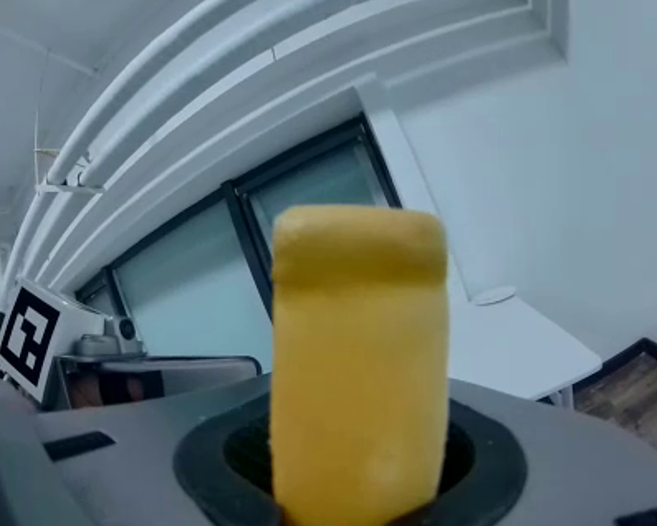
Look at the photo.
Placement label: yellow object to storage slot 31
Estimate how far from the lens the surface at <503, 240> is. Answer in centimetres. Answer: 87.5 cm
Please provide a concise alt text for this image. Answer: A yellow, block-like object stands upright close to the camera in a room with windows and white pipes.
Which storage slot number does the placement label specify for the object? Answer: The label specifies storage slot 31.
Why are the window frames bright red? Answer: They are dark, not red.
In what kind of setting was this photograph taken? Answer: It was taken indoors, in a room with pale walls, windows and overhead pipes.
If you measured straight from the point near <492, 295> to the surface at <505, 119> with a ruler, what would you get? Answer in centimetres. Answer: 73.3 cm
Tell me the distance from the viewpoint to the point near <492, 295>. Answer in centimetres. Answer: 85.1 cm
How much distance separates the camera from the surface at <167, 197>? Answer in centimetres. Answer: 130.4 cm
